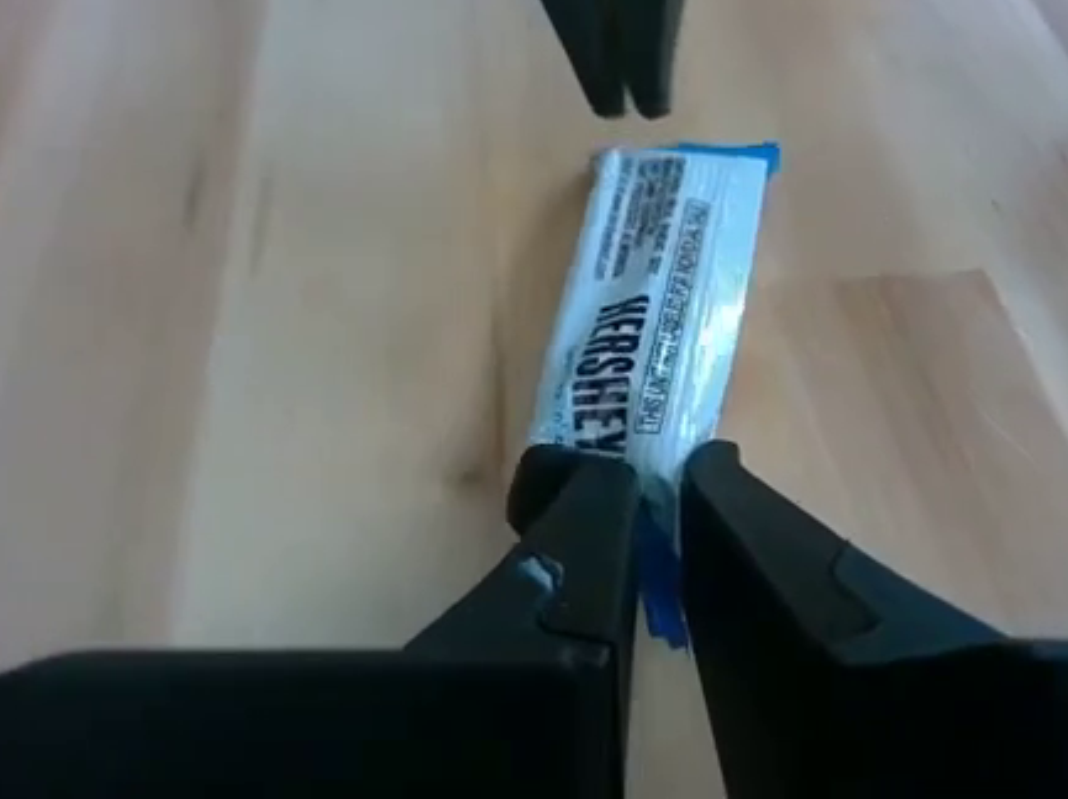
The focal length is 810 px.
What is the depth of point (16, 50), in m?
0.162
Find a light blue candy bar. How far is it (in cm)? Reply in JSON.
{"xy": [657, 334], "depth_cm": 11.0}
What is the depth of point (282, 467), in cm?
11.6
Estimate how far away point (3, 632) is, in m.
0.102
